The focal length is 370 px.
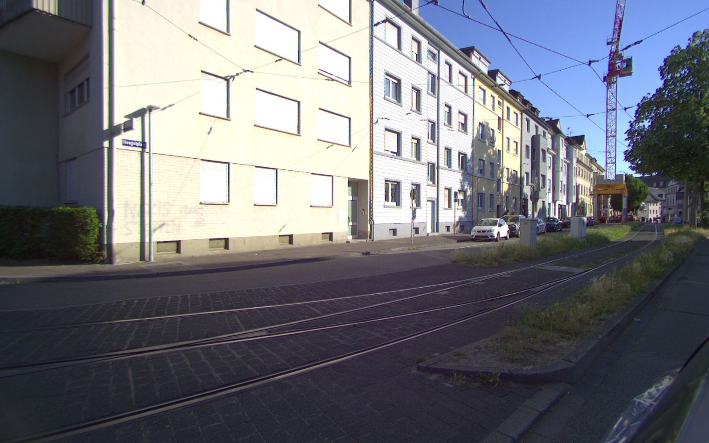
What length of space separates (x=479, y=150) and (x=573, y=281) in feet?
83.9

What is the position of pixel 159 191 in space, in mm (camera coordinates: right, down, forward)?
(-6215, -921, 11657)

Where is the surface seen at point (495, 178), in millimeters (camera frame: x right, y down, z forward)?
(13618, -3970, 35740)

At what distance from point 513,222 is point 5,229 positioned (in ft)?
89.8

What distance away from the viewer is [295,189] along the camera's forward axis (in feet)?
52.6

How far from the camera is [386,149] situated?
72.7 ft

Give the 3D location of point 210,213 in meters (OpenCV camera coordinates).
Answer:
(-5.09, -0.27, 13.03)

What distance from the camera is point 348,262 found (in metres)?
12.2

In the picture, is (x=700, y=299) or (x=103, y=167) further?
(x=103, y=167)

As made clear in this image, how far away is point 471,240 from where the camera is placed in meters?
24.0

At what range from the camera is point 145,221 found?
11.3 meters

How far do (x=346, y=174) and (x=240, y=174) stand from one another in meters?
6.16

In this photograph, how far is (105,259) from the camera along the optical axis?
10561 mm

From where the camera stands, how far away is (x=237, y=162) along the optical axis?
1382 centimetres

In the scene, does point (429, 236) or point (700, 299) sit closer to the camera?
point (700, 299)

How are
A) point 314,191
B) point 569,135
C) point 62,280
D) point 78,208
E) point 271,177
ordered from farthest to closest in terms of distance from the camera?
point 569,135
point 314,191
point 271,177
point 78,208
point 62,280

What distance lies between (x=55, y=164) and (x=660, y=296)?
18.6m

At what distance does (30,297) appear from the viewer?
6.83 metres

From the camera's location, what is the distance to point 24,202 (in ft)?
42.5

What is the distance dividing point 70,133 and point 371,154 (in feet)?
43.3

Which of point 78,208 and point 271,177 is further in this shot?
point 271,177

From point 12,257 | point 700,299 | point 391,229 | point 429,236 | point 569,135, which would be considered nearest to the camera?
point 700,299

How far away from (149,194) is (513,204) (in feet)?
123
